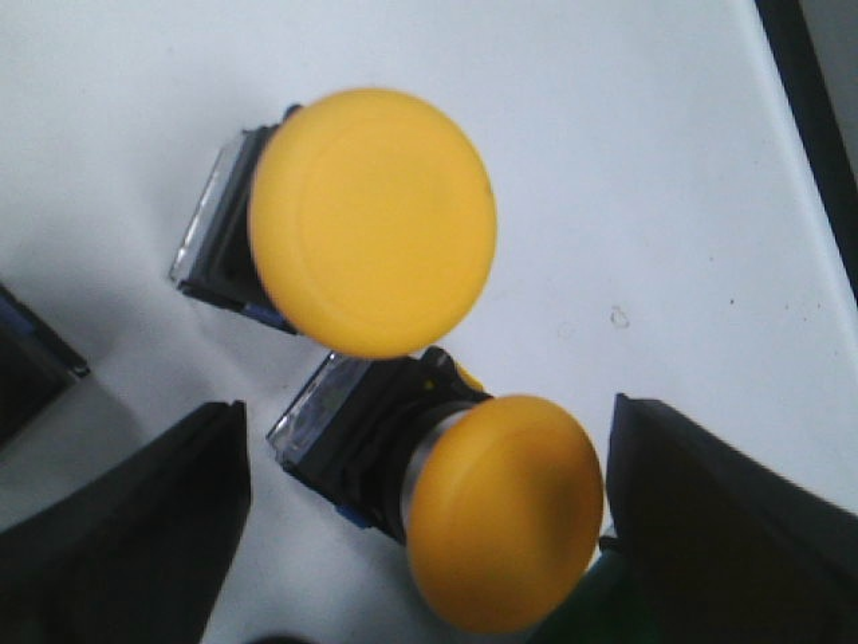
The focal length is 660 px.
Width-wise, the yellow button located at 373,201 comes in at 37 millimetres.
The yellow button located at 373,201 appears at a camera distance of 92 millimetres.
